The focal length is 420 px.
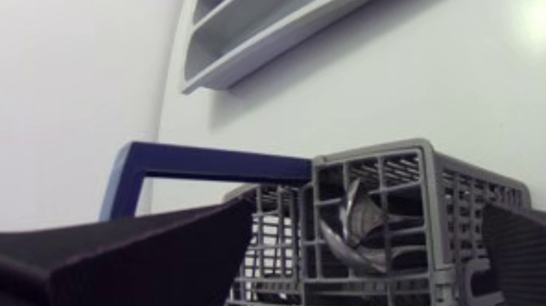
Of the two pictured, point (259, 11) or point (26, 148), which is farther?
point (26, 148)

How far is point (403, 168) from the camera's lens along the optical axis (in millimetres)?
159

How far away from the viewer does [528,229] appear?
7.1cm

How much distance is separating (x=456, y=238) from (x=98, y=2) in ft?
2.463

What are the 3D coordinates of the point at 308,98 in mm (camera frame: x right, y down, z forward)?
(34, -52, 400)

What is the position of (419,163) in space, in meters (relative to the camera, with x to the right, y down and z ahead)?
(0.054, 0.004, 0.149)

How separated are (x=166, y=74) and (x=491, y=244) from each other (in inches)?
29.42

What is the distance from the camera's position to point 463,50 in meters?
0.269

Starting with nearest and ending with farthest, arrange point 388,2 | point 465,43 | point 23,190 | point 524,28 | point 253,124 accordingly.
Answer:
point 524,28 → point 465,43 → point 388,2 → point 253,124 → point 23,190

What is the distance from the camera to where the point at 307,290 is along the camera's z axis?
7.19 inches

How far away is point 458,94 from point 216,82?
0.312 meters

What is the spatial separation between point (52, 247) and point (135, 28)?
2.509 ft

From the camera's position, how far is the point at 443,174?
0.148 meters

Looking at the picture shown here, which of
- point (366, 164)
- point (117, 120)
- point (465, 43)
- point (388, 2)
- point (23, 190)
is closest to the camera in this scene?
point (366, 164)

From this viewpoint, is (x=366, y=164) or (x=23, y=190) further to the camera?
(x=23, y=190)

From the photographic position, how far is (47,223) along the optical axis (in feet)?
1.929

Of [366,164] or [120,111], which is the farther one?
[120,111]

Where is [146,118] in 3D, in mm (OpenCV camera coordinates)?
(-232, -56, 737)

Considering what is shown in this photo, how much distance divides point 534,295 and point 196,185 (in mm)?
516

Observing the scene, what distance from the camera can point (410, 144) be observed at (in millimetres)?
153

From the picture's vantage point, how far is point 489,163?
240 mm

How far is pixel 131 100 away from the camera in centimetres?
72.3

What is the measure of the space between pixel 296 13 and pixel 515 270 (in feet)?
1.062
